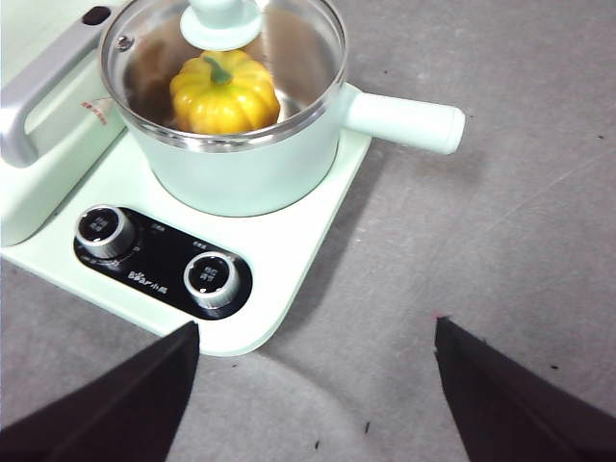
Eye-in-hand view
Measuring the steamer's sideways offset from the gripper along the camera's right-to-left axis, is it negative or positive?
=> Positive
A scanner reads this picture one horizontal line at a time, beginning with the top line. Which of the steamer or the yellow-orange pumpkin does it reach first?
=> The yellow-orange pumpkin
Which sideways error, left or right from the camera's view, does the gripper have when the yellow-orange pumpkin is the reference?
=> Right
